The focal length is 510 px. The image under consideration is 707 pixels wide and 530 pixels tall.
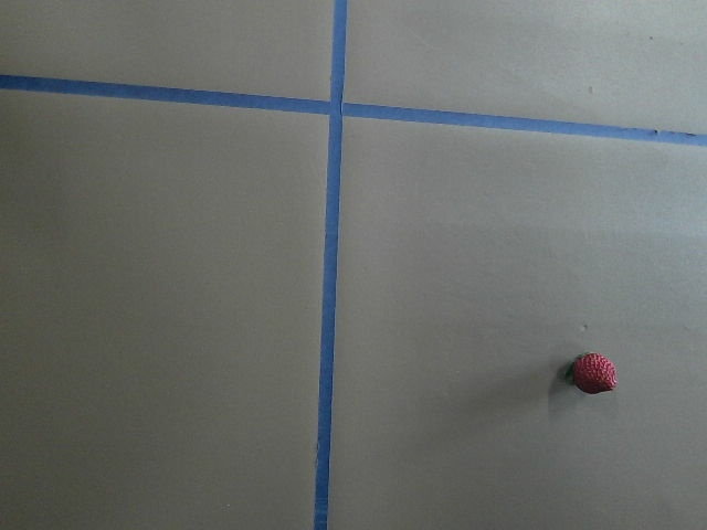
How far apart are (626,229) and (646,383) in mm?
127

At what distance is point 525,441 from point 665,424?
123mm

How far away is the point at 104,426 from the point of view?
0.356 metres

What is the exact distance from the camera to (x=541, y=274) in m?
0.406

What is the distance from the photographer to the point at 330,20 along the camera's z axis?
1.256 feet

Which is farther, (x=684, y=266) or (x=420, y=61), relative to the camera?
(x=684, y=266)

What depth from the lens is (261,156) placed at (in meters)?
0.374

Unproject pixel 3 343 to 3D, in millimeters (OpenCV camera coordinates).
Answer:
(-238, 52, 347)

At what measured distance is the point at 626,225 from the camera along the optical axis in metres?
0.417

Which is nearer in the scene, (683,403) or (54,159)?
(54,159)

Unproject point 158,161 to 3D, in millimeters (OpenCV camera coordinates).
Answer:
(-138, -75, 364)

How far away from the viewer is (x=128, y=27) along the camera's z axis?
36.1 centimetres

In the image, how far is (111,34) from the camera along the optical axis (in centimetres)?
36.0

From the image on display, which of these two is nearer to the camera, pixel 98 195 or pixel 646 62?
pixel 98 195

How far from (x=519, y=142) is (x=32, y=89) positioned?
0.356 metres

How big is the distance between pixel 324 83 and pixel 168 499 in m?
0.321

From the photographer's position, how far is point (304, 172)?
37.9cm

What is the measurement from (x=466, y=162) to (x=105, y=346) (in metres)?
0.296

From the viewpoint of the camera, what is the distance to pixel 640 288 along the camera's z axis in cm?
41.8

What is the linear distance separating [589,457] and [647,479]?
0.056m

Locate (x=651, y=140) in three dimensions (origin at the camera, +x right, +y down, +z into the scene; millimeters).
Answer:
(244, -105, 421)
